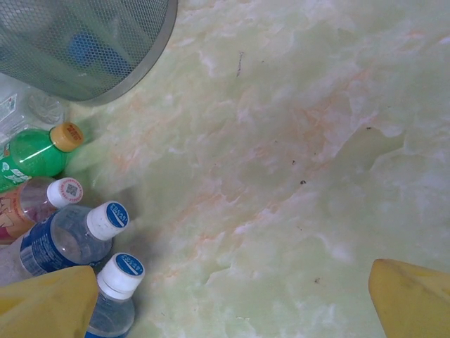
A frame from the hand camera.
Q1. If the two were slid sideways, each keeping its distance from the camera, until they overlapped in the picture, which of the green bottle at x=36, y=151 or the blue-labelled bottle at x=122, y=274 would be partly hidden?
A1. The green bottle.

Q2. Rotating the picture 90 degrees counterclockwise, which would sit farther right, the green bottle at x=36, y=151 or the blue-labelled bottle at x=122, y=274?
A2. The blue-labelled bottle.

Q3. Does `assert z(the blue-labelled bottle at x=122, y=274) >= z(the green bottle at x=36, y=151)` pass, with z the distance along the camera's optical axis?
A3. No.

Q4. Would cropping away the right half of this picture keep the blue-labelled bottle at x=122, y=274 in view?
A4. Yes.

Q5. To check whether a tray fits between them, you run a ruler from the green bottle at x=36, y=151 toward the blue-labelled bottle at x=122, y=274. Which way in the picture does it point, right or left?
A5. Right.

Q6. Cropping away the lower part of the picture bit by bit, which of the blue-labelled bottle at x=122, y=274 or the green bottle at x=36, y=151 is the last to remain?
A6. The green bottle.

